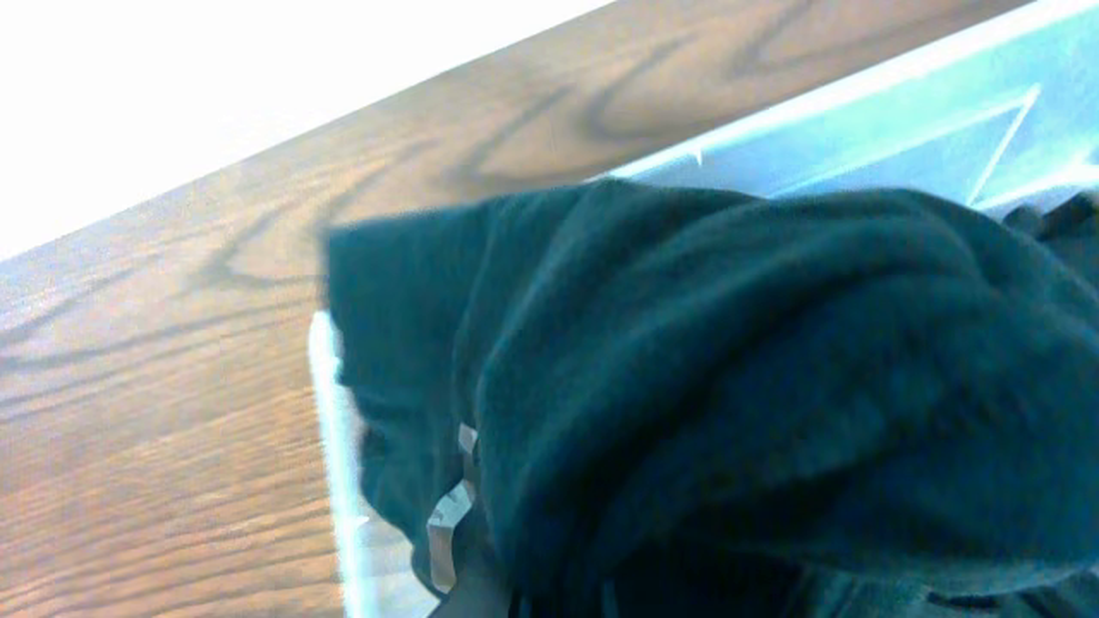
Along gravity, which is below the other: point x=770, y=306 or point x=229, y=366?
It's point x=229, y=366.
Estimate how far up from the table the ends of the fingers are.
The drop is 0.204 m.
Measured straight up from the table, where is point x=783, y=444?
Its height is 0.196 m.
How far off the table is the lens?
The camera is at 0.302 m.
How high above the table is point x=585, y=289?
Its height is 0.199 m.
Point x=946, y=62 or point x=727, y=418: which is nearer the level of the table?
Point x=946, y=62 is lower.
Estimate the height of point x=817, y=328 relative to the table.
It's 0.197 m up.
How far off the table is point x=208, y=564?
Its height is 0.000 m.
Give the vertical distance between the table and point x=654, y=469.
Its height is 0.203 m.
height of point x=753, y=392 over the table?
Its height is 0.198 m.
